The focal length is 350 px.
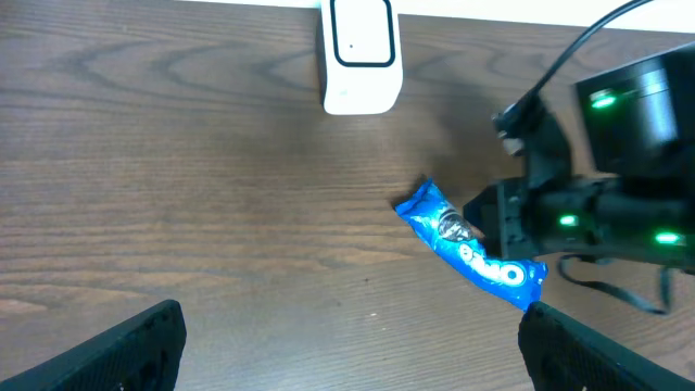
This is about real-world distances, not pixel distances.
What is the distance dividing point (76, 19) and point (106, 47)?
4.8 cm

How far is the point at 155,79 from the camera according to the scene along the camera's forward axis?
39.3 centimetres

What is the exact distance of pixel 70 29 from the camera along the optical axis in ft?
1.272

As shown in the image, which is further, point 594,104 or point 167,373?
point 594,104

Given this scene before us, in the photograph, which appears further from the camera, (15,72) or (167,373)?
(15,72)

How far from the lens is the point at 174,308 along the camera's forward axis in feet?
0.298

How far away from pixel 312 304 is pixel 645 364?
318 millimetres

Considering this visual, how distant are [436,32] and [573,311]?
1.375 feet

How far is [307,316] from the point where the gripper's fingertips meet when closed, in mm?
273

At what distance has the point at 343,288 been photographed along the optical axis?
368 millimetres

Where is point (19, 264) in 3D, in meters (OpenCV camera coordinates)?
(-0.293, 0.060, 0.308)

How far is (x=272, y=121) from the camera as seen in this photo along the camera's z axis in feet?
1.345

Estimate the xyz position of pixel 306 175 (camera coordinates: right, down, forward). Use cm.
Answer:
(-5.0, -2.3, 39.9)

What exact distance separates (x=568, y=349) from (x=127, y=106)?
1.425ft

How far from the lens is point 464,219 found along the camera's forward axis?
0.396 m

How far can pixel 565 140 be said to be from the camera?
287 millimetres

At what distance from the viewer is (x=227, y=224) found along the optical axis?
0.361 metres

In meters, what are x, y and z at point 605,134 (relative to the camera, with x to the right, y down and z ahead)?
(0.147, -0.036, 0.201)

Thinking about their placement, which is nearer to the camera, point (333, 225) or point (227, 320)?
point (227, 320)

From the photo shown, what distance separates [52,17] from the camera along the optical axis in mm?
387

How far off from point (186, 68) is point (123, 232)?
0.197m

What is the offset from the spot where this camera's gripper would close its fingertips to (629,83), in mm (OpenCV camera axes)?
(148, -93, 89)

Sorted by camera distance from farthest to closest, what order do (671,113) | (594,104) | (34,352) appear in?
(34,352) → (594,104) → (671,113)

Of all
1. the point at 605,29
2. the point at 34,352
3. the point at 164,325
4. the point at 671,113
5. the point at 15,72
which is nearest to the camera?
the point at 164,325

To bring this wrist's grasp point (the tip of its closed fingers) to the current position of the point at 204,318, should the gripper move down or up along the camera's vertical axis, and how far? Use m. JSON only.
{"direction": "down", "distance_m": 0.081}

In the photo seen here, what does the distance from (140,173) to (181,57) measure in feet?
0.490

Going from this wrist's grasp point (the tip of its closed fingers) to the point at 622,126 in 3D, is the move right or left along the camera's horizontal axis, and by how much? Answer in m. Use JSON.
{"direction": "right", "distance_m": 0.151}
